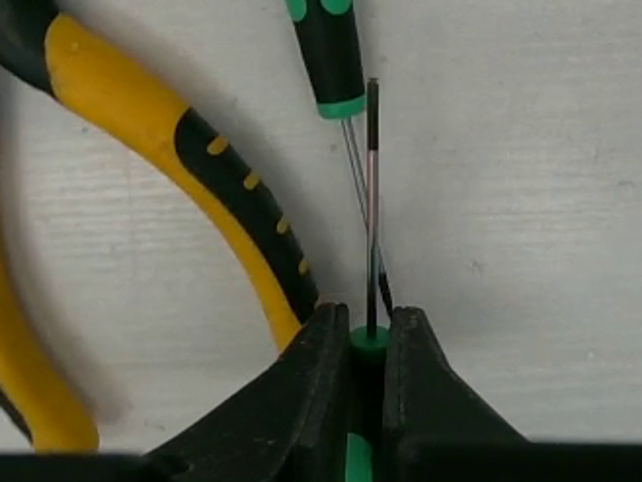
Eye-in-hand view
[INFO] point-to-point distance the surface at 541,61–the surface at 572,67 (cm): 0.6
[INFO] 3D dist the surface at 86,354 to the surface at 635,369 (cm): 12.3
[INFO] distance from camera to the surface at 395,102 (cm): 15.0
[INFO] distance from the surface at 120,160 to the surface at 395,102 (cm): 5.7
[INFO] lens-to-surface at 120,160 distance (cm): 15.8
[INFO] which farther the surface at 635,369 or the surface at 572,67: surface at 635,369
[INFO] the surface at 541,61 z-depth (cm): 14.5
